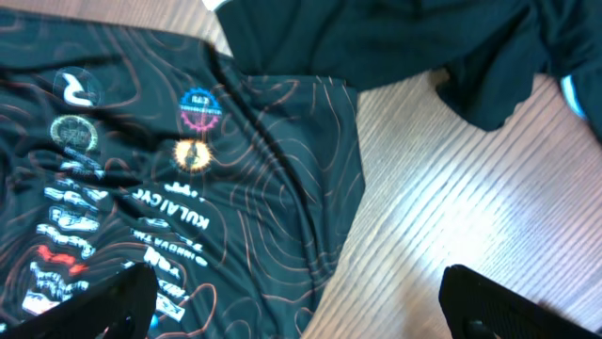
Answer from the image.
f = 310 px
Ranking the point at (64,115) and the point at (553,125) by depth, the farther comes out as the point at (64,115).
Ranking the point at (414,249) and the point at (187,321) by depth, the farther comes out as the point at (187,321).
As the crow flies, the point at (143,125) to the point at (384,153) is 9.8 inches.
